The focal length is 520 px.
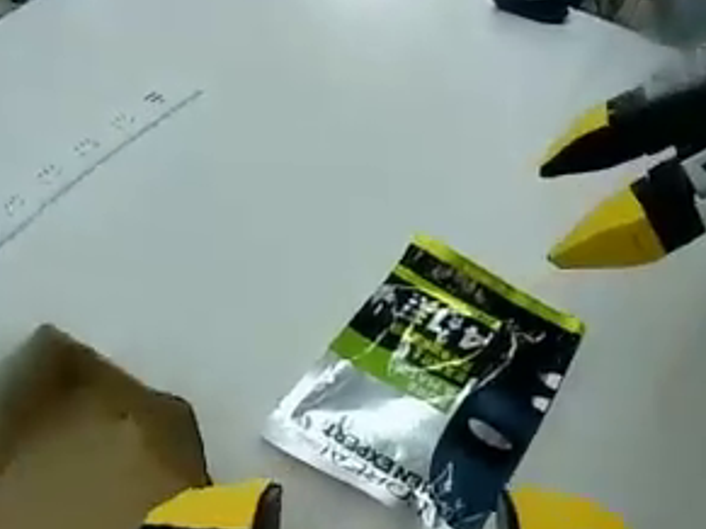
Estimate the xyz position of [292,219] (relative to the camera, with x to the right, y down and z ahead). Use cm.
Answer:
(-4.1, -3.0, 34.6)

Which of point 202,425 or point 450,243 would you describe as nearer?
point 202,425

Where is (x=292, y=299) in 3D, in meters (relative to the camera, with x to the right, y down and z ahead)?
(-0.036, 0.021, 0.305)

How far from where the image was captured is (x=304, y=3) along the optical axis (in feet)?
1.903

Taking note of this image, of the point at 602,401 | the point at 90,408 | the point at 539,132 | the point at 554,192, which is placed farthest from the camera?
the point at 539,132

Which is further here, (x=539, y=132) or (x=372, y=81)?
(x=372, y=81)

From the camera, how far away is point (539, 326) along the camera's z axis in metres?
0.285

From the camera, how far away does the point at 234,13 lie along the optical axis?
568 millimetres

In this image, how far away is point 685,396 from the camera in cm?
25.2

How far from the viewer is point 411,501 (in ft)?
0.746

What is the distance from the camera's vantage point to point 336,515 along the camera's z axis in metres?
0.225

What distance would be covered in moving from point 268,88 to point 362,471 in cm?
34.9

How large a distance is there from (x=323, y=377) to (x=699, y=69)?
24.6 cm

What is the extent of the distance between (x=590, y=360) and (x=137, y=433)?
24.4 cm

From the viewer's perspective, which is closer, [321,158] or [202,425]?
[202,425]

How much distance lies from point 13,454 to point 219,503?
212 mm

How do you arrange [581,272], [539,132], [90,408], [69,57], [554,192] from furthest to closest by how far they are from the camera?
[69,57]
[539,132]
[554,192]
[581,272]
[90,408]

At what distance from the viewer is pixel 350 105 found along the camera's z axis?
429 millimetres

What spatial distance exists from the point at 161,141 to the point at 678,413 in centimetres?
43.2

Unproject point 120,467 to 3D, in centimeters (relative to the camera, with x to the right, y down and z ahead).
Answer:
(-10.9, 9.4, 20.7)

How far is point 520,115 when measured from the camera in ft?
1.385

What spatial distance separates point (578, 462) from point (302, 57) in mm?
437

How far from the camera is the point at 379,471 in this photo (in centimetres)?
23.7
